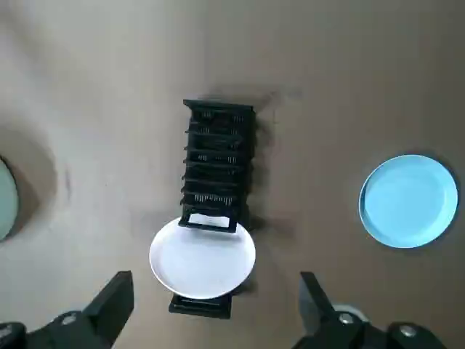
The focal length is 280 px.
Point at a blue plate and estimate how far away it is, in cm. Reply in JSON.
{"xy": [409, 195], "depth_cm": 55.5}
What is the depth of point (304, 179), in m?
0.567
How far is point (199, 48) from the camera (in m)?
0.538
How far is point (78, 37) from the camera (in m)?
0.547
